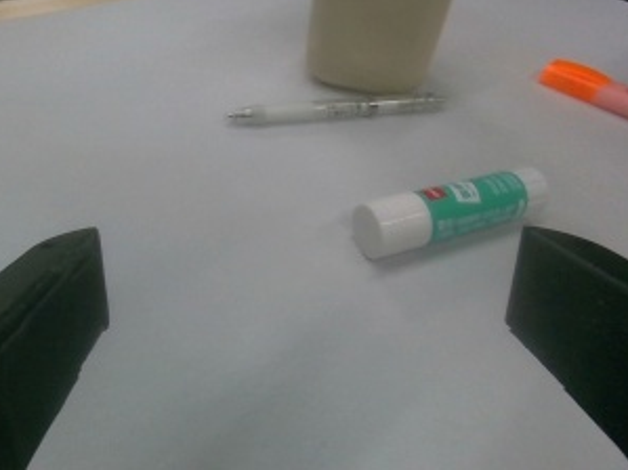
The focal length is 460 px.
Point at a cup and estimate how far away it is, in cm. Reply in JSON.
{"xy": [381, 5], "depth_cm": 26.3}
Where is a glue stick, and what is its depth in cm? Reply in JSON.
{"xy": [408, 221], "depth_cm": 19.7}
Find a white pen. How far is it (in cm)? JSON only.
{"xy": [366, 108], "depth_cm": 28.7}
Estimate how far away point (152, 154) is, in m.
0.25
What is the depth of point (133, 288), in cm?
19.0
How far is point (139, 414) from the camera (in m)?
0.15
